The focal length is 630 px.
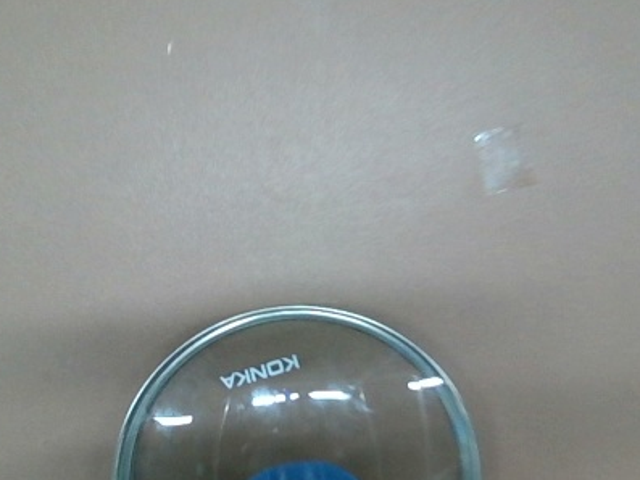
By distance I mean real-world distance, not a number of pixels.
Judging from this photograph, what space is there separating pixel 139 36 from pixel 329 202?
0.114 meters

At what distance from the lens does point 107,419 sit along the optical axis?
0.949 ft

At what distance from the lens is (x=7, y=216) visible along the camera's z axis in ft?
0.935

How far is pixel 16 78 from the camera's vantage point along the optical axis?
28.5cm

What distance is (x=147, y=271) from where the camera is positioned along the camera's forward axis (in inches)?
11.38

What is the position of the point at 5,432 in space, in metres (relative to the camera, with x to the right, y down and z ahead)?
(-0.148, 0.091, 0.287)

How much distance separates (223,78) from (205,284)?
0.311ft

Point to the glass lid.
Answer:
[297, 472]

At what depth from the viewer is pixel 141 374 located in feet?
0.951

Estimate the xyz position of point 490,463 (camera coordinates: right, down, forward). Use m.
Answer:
(0.084, 0.110, 0.299)

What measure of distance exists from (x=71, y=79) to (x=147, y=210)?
0.221 feet

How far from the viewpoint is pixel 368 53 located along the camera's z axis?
0.293 meters

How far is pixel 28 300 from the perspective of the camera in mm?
286

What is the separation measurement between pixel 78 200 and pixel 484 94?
0.637ft

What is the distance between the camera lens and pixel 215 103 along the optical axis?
11.39 inches
